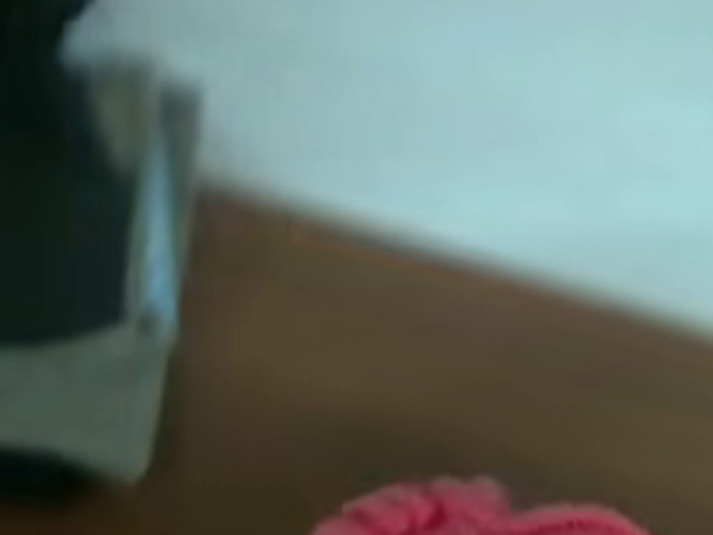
Prompt: Is point column 484, row 68 more distant from the camera than 0.3 meters?
Response: yes

Prompt: For point column 382, row 215 and point column 54, row 368, which is farther from the camera? Reply in plain English.
Response: Point column 382, row 215, by depth.

Prompt: What depth does the camera see point column 358, row 169 at in m? Reply in plain English.
Response: Around 0.762 meters.

Prompt: Camera-to-point column 669, row 8 range in m? Reply in plain English.
Response: About 0.630 meters from the camera.

Prompt: From the camera, how far is point column 152, row 491 in m? Reply in plain English.
Response: The camera is 0.630 meters from point column 152, row 491.

